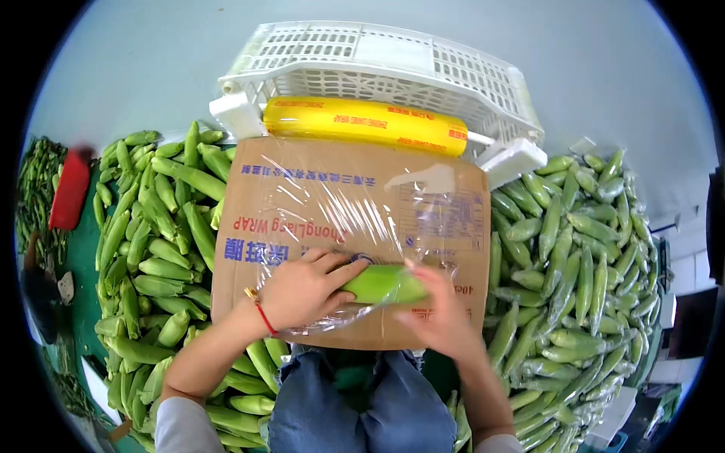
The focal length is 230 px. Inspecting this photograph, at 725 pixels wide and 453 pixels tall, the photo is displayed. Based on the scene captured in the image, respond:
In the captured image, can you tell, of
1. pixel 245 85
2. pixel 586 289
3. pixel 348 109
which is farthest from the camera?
pixel 586 289

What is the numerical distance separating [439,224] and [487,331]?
458 millimetres

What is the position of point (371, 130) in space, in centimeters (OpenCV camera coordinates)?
(0.2, -18.1, 41.5)

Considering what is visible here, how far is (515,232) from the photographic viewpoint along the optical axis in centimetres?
55.5

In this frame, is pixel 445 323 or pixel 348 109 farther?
pixel 348 109

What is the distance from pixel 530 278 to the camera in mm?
549

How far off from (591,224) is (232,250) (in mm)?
965

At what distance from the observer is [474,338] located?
0.855 ft

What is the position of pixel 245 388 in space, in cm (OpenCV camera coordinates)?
(-32.4, 42.1, 42.8)

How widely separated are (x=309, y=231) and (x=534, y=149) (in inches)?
15.59

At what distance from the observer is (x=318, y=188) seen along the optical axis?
37.2 centimetres

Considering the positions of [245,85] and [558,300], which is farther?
[558,300]

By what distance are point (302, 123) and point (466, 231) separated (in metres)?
0.372

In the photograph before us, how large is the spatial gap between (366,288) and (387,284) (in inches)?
1.22

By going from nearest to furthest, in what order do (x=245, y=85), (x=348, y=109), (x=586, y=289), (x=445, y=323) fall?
1. (x=445, y=323)
2. (x=245, y=85)
3. (x=348, y=109)
4. (x=586, y=289)

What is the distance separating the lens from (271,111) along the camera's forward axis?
1.283 ft

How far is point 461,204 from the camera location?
1.328ft

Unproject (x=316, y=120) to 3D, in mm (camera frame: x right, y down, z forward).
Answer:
(-103, -203, 406)

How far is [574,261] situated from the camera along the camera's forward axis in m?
0.497

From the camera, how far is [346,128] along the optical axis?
412 mm

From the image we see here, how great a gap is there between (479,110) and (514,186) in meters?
0.326

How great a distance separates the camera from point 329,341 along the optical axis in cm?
34.0

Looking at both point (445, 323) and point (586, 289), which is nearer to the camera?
point (445, 323)
